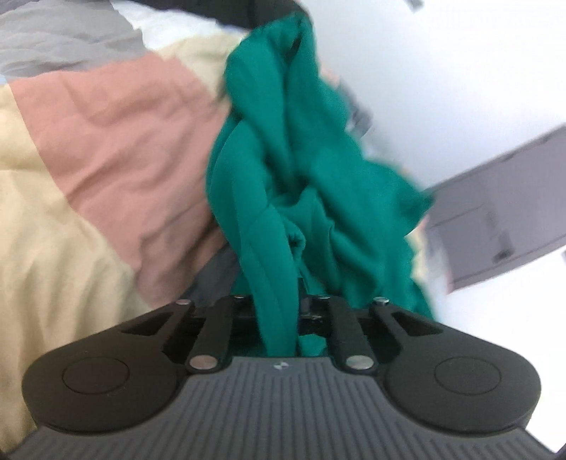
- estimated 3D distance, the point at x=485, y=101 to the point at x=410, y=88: 64.6 centimetres
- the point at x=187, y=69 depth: 23.6 centimetres
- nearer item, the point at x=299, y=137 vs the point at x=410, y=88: the point at x=299, y=137
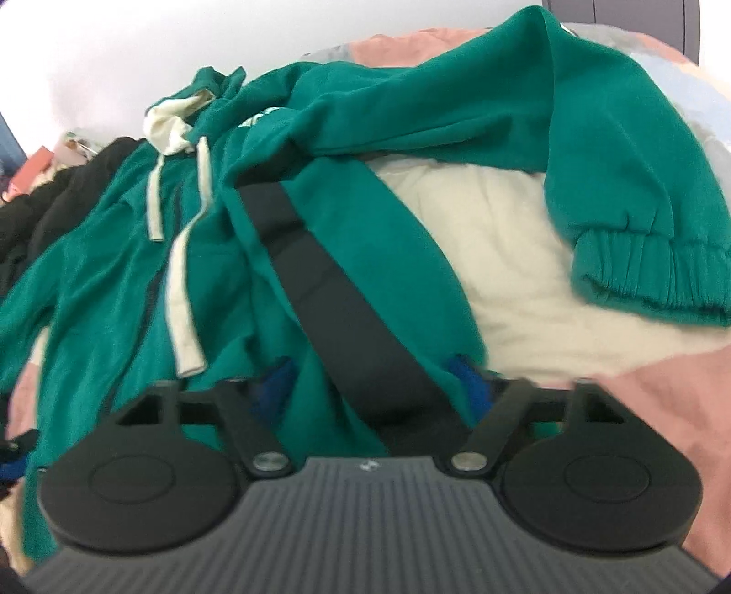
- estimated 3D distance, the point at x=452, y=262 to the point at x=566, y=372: 8.5 centimetres
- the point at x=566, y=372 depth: 12.2 centimetres
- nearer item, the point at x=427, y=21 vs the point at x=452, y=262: the point at x=452, y=262
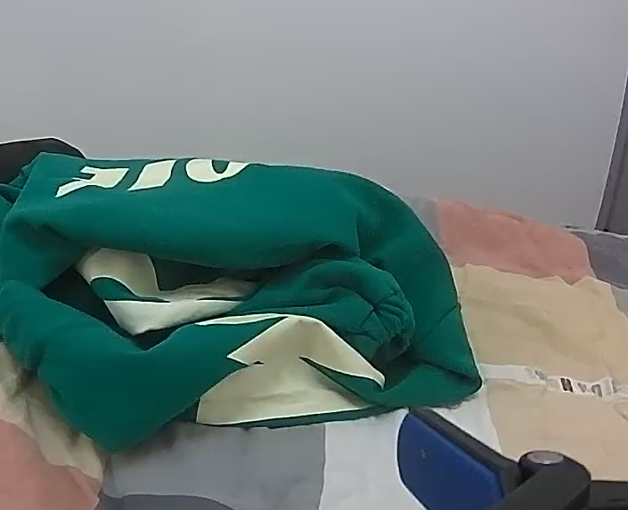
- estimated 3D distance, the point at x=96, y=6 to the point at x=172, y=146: 45.6 centimetres
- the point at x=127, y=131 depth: 182.4 centimetres
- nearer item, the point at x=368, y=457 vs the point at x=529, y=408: the point at x=368, y=457
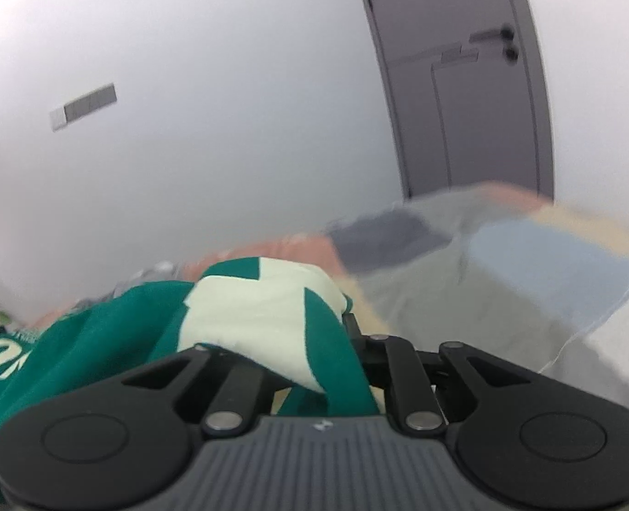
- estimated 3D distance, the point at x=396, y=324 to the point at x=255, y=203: 136.0 centimetres
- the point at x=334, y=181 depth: 173.0 centimetres
